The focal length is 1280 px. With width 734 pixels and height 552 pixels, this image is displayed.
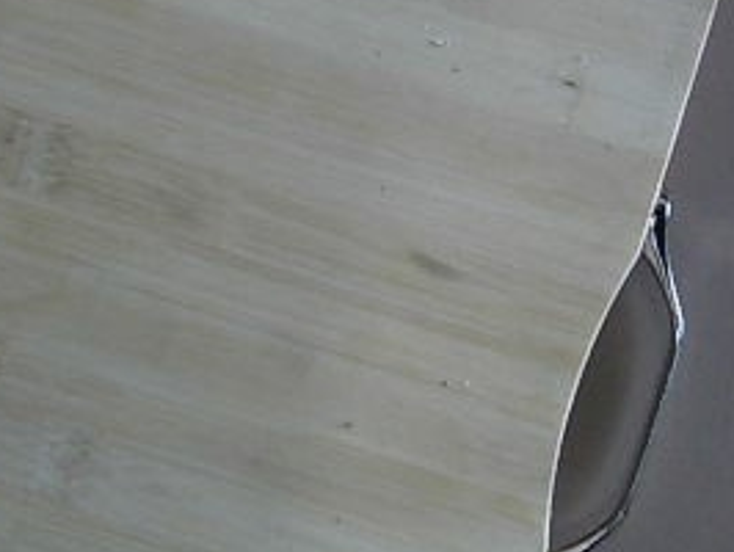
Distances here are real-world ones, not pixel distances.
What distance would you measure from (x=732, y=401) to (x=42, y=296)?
0.610 ft

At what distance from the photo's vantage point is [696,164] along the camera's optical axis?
0.336m

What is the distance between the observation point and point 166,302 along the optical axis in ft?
1.128

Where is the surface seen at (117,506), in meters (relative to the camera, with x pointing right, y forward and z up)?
(-0.066, 0.352, -0.060)

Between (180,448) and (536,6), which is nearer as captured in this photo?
(536,6)

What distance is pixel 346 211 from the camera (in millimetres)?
337

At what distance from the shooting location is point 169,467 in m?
0.349

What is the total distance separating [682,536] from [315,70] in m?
0.159

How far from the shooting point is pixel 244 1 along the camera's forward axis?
33.3cm

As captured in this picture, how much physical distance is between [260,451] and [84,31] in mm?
120

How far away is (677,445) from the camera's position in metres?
0.346

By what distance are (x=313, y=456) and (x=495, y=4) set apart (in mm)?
128

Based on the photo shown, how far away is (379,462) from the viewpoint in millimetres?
344

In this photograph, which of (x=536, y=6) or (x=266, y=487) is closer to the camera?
(x=536, y=6)

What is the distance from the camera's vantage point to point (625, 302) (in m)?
0.340

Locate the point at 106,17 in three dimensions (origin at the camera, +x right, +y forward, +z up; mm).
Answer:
(-69, 336, 68)

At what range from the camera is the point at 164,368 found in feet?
1.135

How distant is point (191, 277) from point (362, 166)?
0.054 metres

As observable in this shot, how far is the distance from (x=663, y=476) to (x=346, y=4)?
0.152 meters

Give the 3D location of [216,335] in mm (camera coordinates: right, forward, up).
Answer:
(-39, 344, -15)
